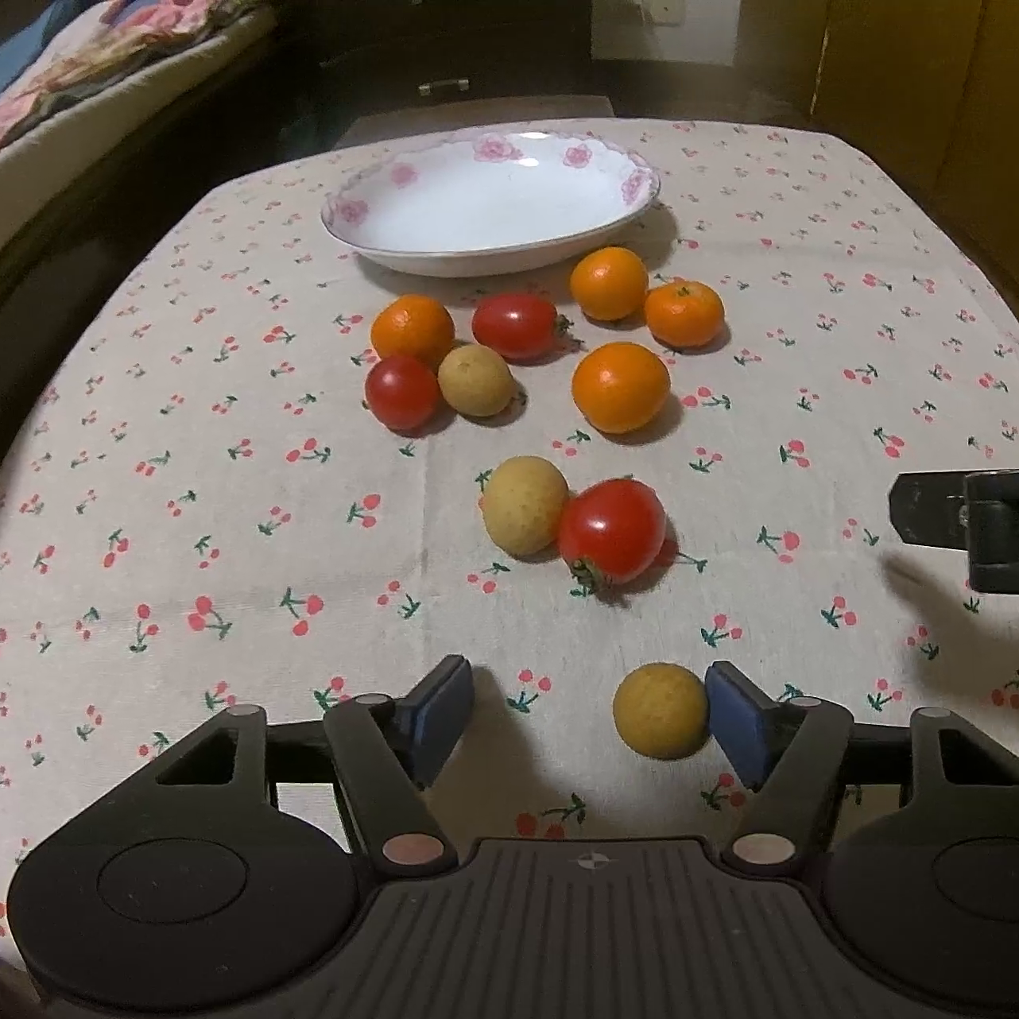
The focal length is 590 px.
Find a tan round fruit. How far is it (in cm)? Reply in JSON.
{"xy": [662, 704], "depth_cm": 14.7}
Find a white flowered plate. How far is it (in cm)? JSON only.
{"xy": [481, 203], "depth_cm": 31.8}
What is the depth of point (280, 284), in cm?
28.1
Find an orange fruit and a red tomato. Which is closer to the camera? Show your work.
Orange fruit: pixel (617, 381), depth ≈ 20.2 cm
Red tomato: pixel (614, 525), depth ≈ 16.8 cm
Depths: 16.8 < 20.2
Answer: red tomato
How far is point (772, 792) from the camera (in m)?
0.072
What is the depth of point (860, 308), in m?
0.273
